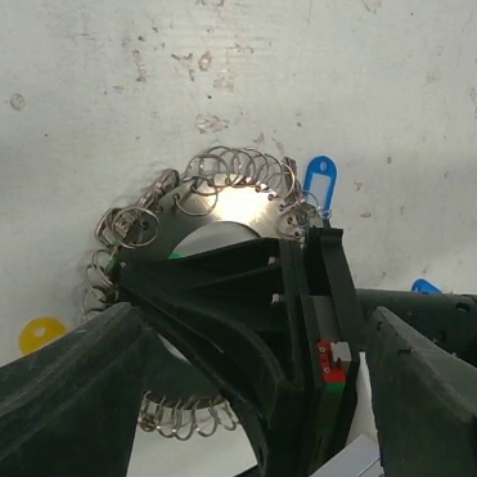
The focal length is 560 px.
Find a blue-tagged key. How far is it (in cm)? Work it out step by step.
Pixel: (318, 184)
Endpoints: (315, 204), (324, 156)
Apparent size = √((324 - 315)² + (204 - 156)²) = 49 px
True size ≈ 3.2 cm
Distance = focal length · true size / apparent size = 560 · 3.2 / 49 = 36.6 cm
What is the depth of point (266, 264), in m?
0.270
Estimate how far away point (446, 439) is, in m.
0.079
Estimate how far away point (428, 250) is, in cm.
46.5
